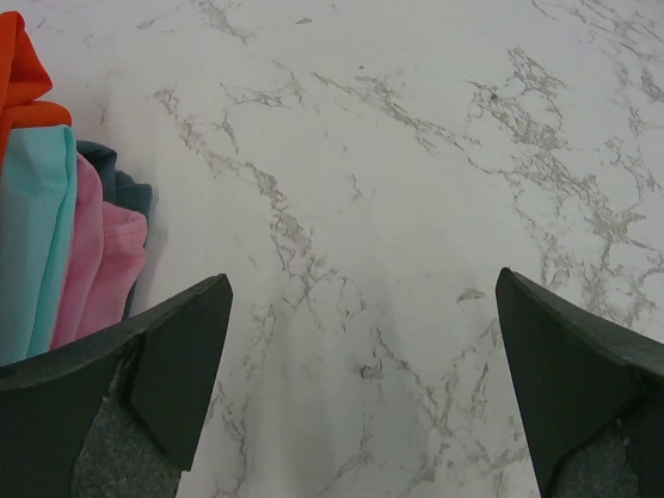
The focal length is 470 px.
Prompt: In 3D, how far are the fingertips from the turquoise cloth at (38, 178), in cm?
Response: around 12.7 centimetres

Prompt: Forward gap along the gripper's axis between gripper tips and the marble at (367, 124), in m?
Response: around 0.150 metres

